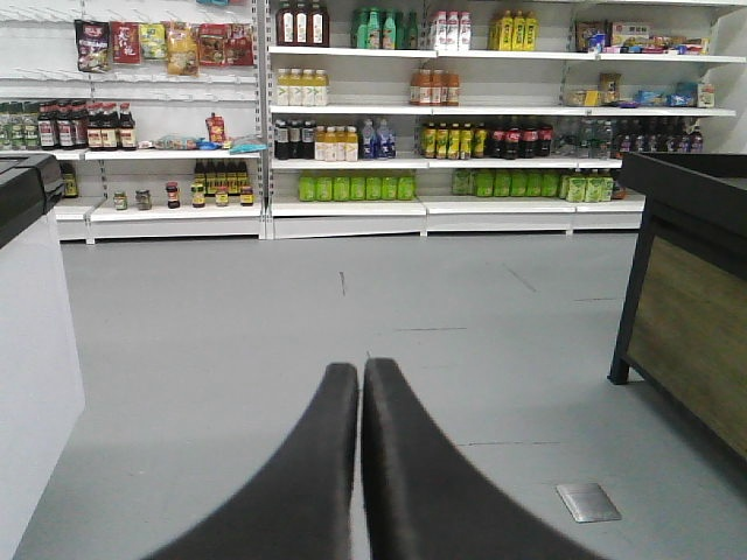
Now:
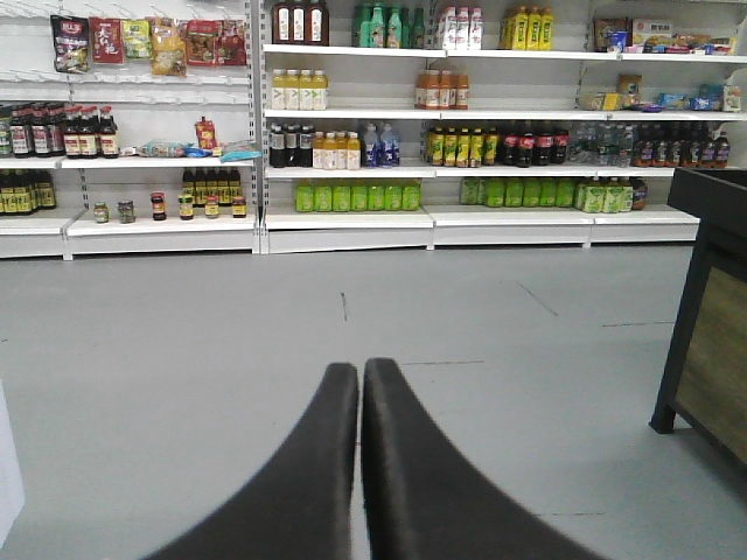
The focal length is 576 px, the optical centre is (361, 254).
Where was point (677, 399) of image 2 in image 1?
[628, 353]
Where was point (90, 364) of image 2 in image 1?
[118, 329]
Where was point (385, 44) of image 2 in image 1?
[381, 46]
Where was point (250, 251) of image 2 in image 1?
[257, 236]
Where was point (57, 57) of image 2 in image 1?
[80, 58]
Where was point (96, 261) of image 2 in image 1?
[116, 245]
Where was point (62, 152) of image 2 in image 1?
[85, 145]
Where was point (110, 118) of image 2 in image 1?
[128, 114]
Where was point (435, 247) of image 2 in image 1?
[428, 234]
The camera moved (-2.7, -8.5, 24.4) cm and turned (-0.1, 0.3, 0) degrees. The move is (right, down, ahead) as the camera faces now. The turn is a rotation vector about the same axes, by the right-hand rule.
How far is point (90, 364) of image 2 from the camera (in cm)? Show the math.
Same point in image 1: (118, 329)
Lens distortion: small
With the camera's turn undone = (118, 329) rotated by (0.1, -0.3, 0) degrees = (114, 328)
Disparity in y = 328 - 364 = -36 px
Pixels from centre = 328 - 254 = 74 px
Depth = (focal length * move down - pixels from centre * move ahead) / disparity = (576 * (-8.5) - 74 * 24.4) / (-36) = (-4896 - 1805.6) / (-36) = -6701.6 / (-36) = 186.2 cm
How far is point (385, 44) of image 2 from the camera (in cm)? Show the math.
Same point in image 1: (381, 46)
Lens distortion: small
With the camera's turn undone = (381, 46) rotated by (0.1, -0.3, 0) degrees = (378, 45)
Disparity in x = 378 - 385 = -7 px, too small to triangulate
Depth: about 291.5 cm
